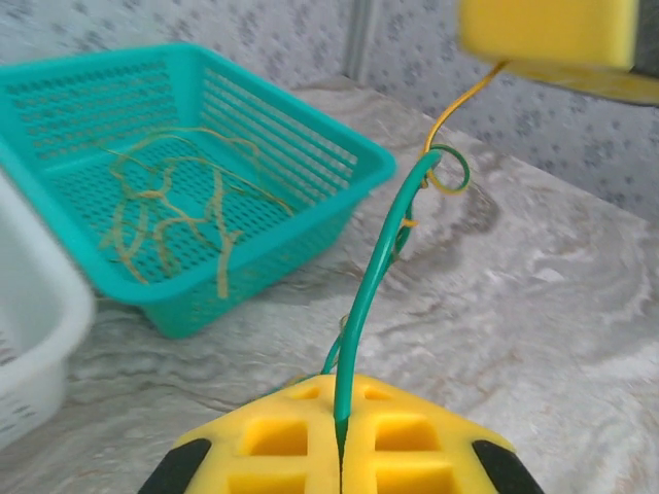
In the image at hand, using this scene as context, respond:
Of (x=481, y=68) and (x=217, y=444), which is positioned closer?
(x=217, y=444)

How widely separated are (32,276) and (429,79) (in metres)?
0.695

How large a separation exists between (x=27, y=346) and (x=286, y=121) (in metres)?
0.307

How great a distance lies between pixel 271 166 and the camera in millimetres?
465

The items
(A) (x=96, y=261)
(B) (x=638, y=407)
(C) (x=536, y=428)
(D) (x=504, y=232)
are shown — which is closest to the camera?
(A) (x=96, y=261)

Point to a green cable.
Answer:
(371, 278)

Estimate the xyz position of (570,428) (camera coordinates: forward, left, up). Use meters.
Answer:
(0.313, -0.185, -0.142)

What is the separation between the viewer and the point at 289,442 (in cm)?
7.3

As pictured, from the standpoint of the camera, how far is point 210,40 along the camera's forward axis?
0.565 meters

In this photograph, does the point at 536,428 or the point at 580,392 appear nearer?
the point at 536,428

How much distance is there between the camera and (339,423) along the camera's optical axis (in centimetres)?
6.9

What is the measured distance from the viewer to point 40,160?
1.400 ft

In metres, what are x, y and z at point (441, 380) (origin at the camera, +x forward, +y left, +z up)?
(0.328, -0.087, -0.108)

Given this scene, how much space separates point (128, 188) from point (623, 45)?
1.490 feet

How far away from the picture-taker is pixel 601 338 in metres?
0.385

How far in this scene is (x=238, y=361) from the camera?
12.39 inches

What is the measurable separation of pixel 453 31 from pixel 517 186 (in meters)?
0.304

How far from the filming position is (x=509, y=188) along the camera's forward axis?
0.560m
